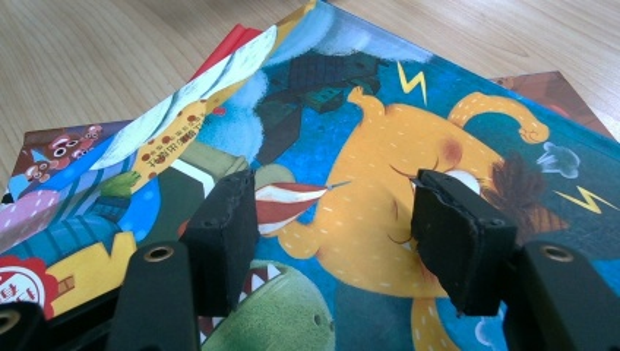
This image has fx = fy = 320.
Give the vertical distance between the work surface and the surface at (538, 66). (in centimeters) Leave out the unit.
0.0
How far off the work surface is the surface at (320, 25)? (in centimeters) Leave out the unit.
2.9
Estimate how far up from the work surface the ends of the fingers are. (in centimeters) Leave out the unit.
3.1
